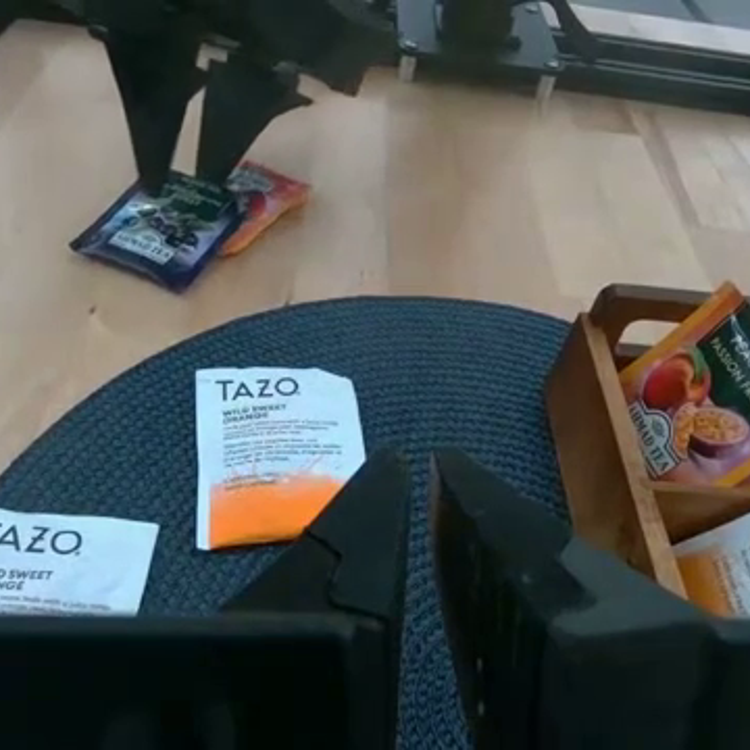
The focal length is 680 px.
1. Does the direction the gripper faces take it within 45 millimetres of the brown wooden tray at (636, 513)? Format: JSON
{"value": false}
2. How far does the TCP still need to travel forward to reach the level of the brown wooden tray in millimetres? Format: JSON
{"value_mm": 93}
